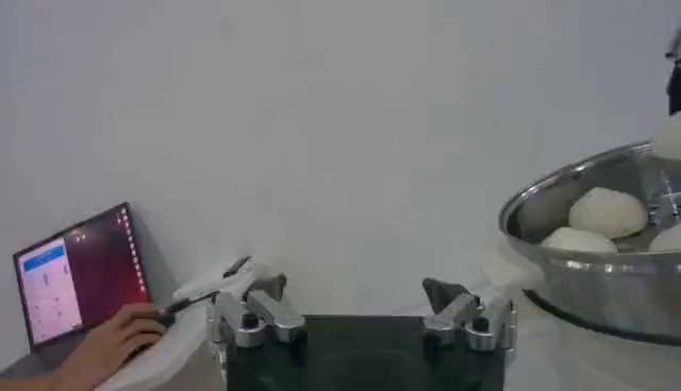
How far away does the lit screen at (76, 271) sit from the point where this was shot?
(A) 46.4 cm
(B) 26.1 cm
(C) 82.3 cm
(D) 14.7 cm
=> C
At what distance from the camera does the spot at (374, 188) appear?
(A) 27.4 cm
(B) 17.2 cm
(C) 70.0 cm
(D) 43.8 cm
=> C
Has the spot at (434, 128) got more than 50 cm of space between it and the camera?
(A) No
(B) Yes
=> B
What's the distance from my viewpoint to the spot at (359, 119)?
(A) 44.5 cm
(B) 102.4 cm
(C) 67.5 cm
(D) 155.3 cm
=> C
